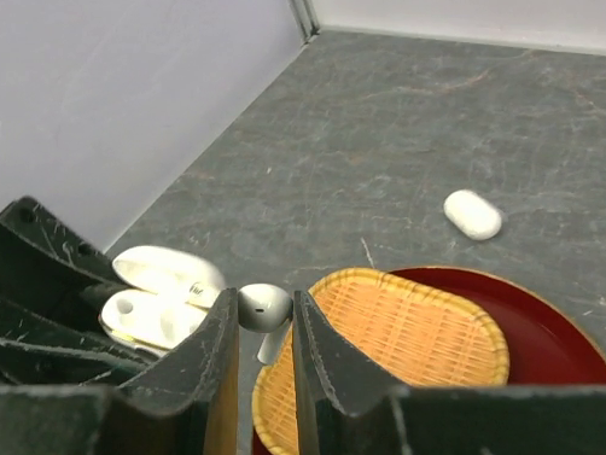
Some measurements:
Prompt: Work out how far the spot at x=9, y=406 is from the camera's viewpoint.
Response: about 0.032 m

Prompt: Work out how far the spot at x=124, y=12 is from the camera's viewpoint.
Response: about 0.680 m

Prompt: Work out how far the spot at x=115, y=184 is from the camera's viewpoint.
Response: about 0.758 m

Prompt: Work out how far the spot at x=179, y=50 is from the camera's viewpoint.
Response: about 0.764 m

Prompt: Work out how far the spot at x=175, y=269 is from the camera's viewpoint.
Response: about 0.201 m

